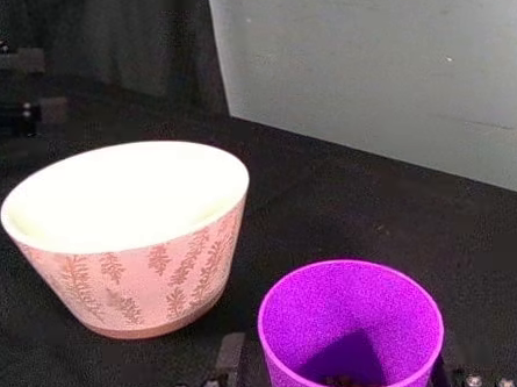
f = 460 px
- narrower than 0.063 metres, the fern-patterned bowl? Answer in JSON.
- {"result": false}
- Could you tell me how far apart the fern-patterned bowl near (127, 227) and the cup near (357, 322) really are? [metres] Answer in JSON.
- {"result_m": 0.218}
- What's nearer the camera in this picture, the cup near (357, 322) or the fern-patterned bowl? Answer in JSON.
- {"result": "cup"}
